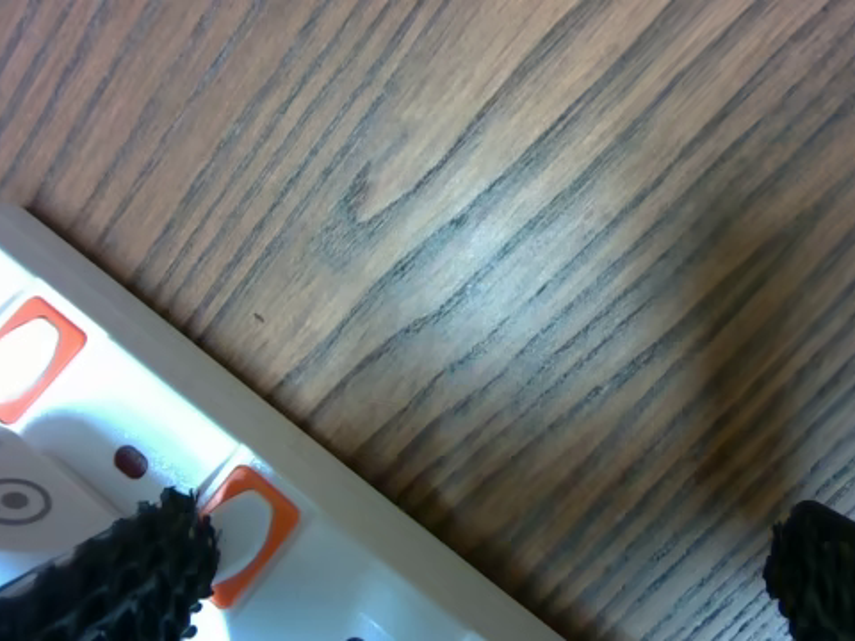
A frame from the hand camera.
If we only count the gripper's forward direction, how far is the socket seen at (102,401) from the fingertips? 1.9 centimeters
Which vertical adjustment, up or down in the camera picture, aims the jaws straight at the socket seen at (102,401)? up
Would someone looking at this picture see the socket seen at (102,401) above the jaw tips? yes
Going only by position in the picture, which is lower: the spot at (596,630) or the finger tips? the spot at (596,630)
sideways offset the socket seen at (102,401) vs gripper left: 7.6 centimeters
